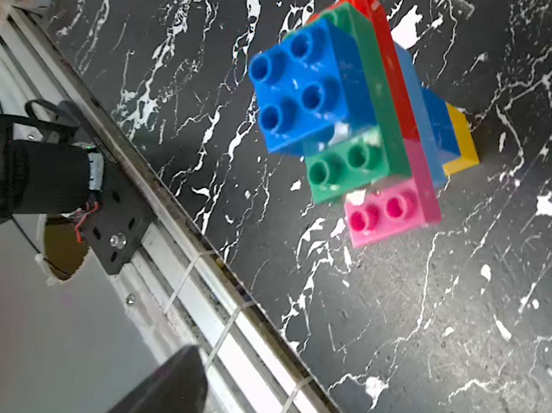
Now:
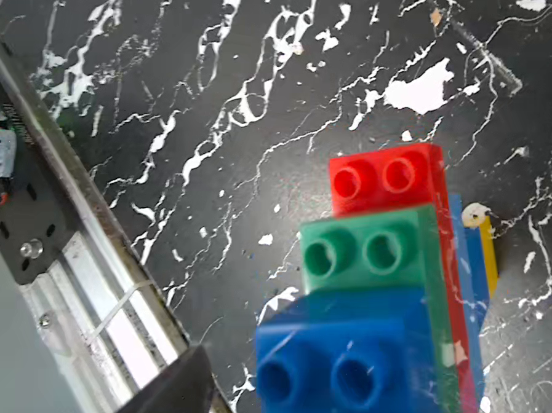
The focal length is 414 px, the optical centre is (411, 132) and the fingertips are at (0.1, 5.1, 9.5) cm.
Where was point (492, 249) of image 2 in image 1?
[470, 139]
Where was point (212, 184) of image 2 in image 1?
[250, 154]
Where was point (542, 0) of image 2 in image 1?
out of view
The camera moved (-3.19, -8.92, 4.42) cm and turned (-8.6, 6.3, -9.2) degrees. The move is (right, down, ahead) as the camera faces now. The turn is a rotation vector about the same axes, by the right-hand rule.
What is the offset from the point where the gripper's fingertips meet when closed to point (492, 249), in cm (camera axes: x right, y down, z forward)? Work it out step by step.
Match in image 1: (470, 139)
Lens distortion: small
Corrected for the turn = (470, 139) rotated by (8.6, -6.3, 9.2) degrees = (428, 83)
Shift in y = 83 - 249 = -166 px
Pixels from centre = 83 - 132 = -49 px
Depth = (focal length * move down - pixels from centre * move ahead) / shift = (414 * (-8.92) - (-49) * 4.42) / (-166) = (-3692.88 - (-216.58)) / (-166) = -3476.3 / (-166) = 20.9 cm
Right of the camera ~ 4.1 cm
Down from the camera ~ 5.5 cm
From the fingertips = (right, down, depth) - fingertips = (4.1, 5.5, 20.9) - (0.1, 5.1, 9.5) = (4.0, 0.4, 11.4) cm
Between the fingers? no
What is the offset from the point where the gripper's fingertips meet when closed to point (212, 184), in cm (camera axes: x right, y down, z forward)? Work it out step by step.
Match in image 1: (250, 154)
Lens distortion: small
Corrected for the turn = (250, 154) rotated by (8.6, -6.3, 9.2) degrees = (197, 60)
Shift in y = 60 - 184 = -124 px
Pixels from centre = 60 - 132 = -72 px
Depth = (focal length * move down - pixels from centre * move ahead) / shift = (414 * (-8.92) - (-72) * 4.42) / (-124) = (-3692.88 - (-318.24)) / (-124) = -3374.64 / (-124) = 27.2 cm
Right of the camera ~ -13.1 cm
Down from the camera ~ 3.2 cm
From the fingertips = (right, down, depth) - fingertips = (-13.1, 3.2, 27.2) - (0.1, 5.1, 9.5) = (-13.2, -1.9, 17.7) cm
Between the fingers? no
